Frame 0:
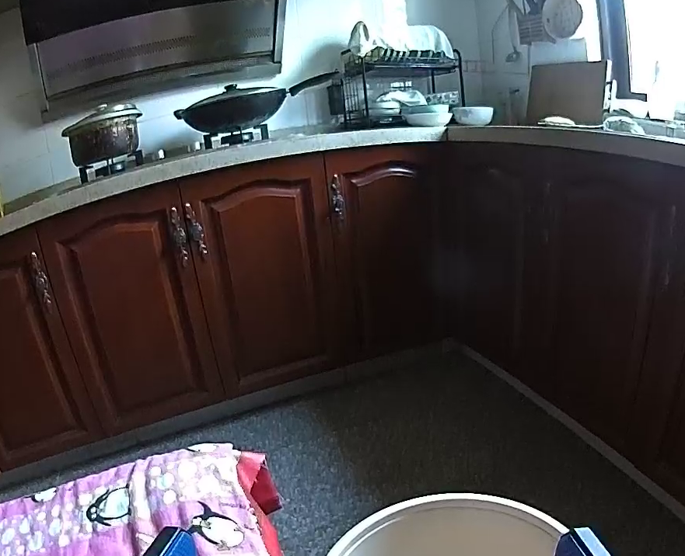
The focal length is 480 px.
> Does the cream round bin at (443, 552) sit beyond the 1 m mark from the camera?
Nope
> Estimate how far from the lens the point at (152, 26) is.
It's roughly 1.47 m from the lens.
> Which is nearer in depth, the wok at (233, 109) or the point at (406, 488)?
The point at (406, 488), I think.
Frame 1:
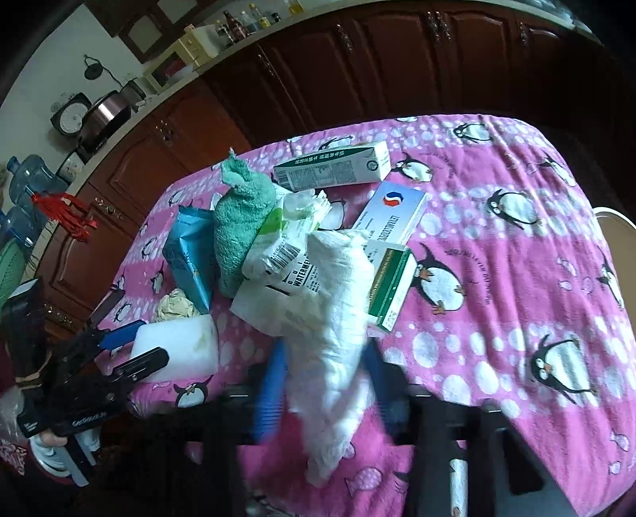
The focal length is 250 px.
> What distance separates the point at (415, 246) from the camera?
I'd say 0.19 m.
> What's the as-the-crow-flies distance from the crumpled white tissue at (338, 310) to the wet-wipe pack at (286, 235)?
0.07 m
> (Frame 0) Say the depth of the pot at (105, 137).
Close to 1.26 m.
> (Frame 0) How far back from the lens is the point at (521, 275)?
It's roughly 1.26 m from the lens.
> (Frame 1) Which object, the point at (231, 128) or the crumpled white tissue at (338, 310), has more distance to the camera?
The point at (231, 128), by depth.
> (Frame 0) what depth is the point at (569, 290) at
Around 1.09 m.
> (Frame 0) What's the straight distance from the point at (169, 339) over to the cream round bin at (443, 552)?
~1.04 m
